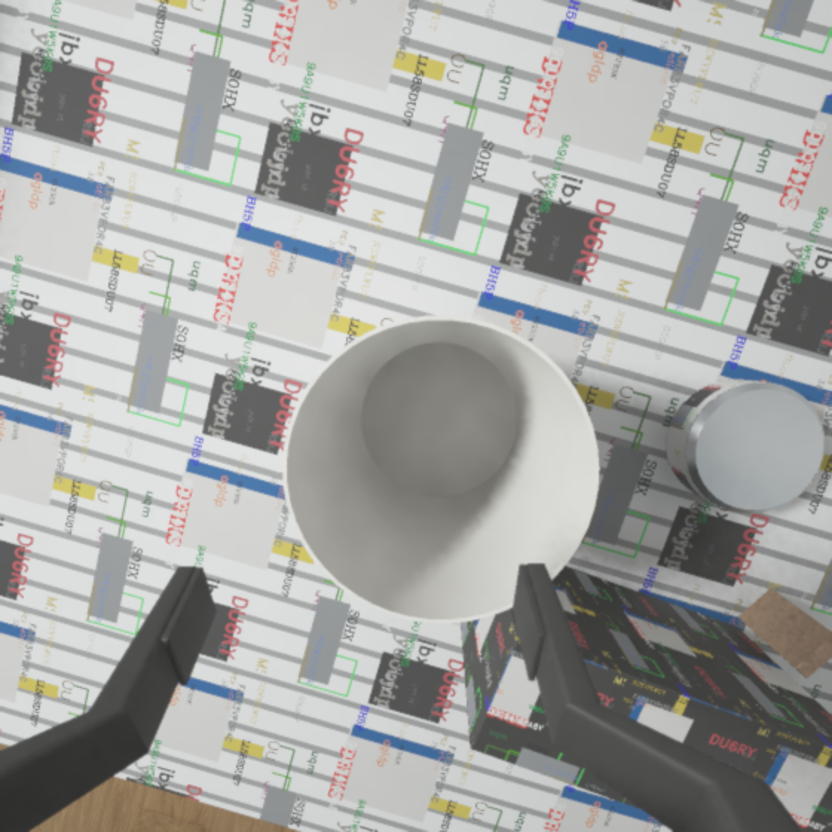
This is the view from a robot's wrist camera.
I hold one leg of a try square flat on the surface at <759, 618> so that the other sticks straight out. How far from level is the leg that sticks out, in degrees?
0
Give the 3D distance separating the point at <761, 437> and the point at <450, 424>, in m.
0.195
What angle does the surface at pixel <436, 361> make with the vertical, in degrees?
90
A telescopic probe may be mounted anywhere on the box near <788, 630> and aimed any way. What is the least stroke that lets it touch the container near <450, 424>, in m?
0.203
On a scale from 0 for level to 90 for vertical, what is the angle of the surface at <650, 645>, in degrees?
90
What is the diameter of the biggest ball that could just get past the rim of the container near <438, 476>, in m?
0.123
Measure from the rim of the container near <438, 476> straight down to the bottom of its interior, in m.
0.148
